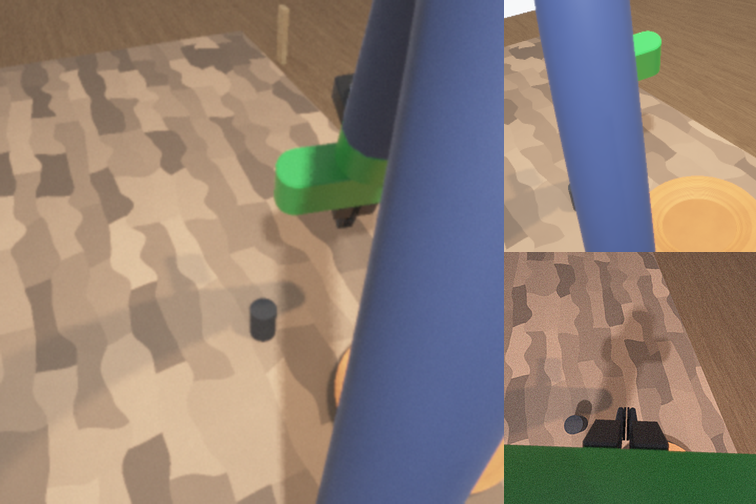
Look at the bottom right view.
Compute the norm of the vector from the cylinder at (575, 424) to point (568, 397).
82 millimetres
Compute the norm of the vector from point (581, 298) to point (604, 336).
153 millimetres
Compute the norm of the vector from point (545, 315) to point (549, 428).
303 millimetres
